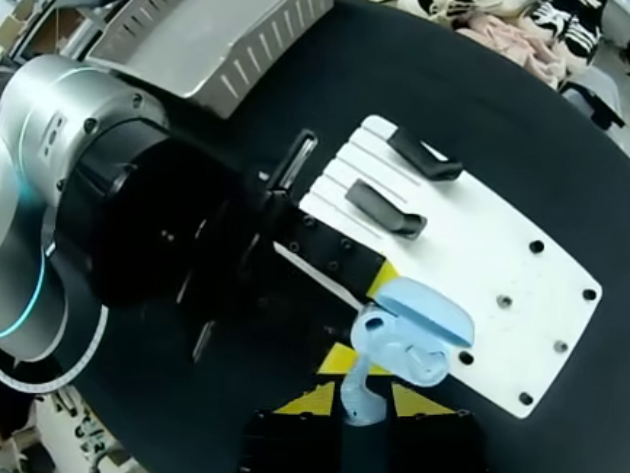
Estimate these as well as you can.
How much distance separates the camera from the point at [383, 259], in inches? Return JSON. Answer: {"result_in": 5.3}
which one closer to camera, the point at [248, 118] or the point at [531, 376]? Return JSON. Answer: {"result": "point at [531, 376]"}
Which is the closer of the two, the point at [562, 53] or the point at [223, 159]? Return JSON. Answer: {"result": "point at [223, 159]"}
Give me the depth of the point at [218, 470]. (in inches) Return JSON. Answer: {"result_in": 10.6}
